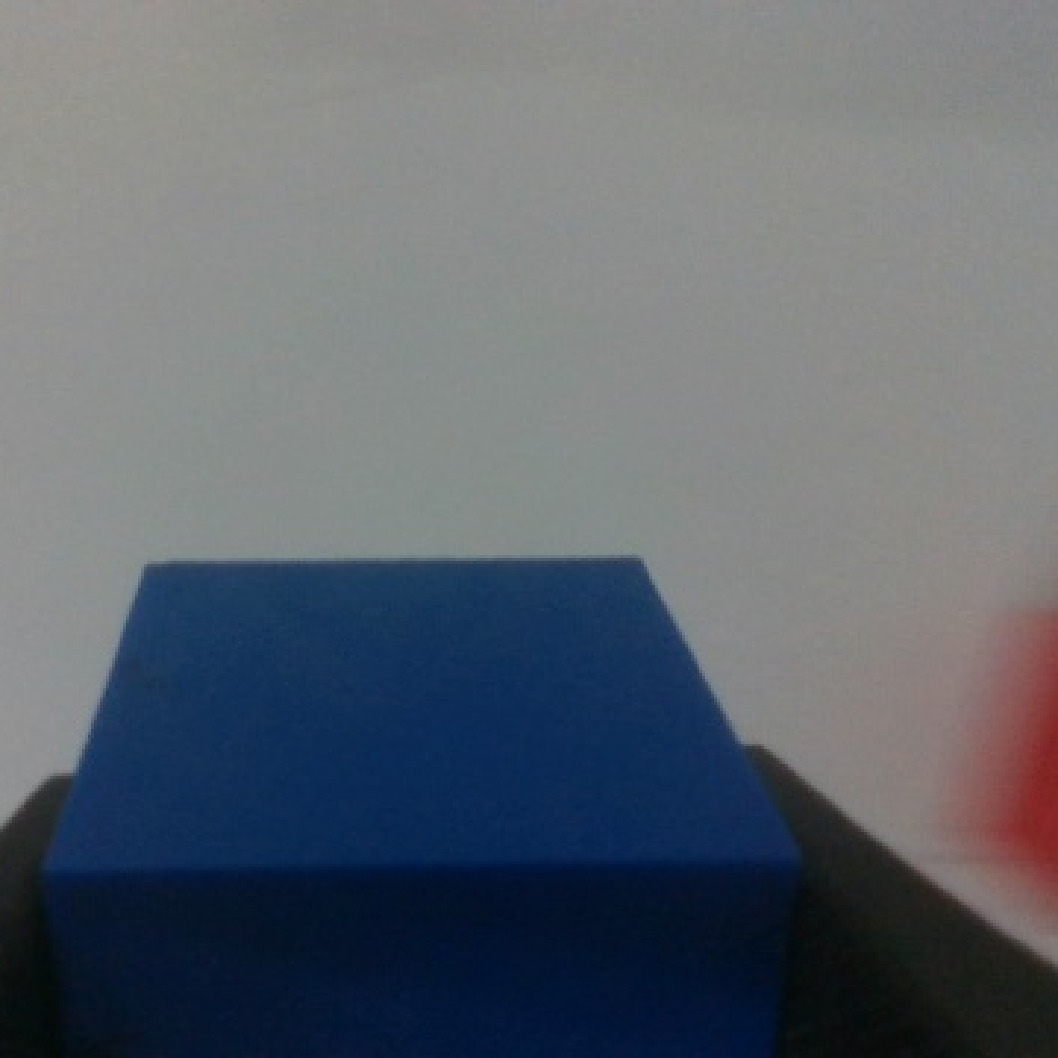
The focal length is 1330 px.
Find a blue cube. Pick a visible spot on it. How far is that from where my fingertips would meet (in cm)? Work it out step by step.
Where the fingertips would meet: at (435, 855), depth ≈ 11.9 cm
Blue cube: at (421, 841), depth ≈ 9.9 cm
Ahead = object depth - fingertip depth = 9.9 - 11.9 = -2.0 cm
Right of the fingertips ≈ -0.2 cm
Down from the fingertips ≈ -0.6 cm
Distance = √(ahead² + right² + down²) = √((-2.0)² + (-0.2)² + (-0.6)²) = 2.1 cm
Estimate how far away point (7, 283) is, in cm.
25.6
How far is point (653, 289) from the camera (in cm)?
26.1
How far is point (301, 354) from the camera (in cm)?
26.1
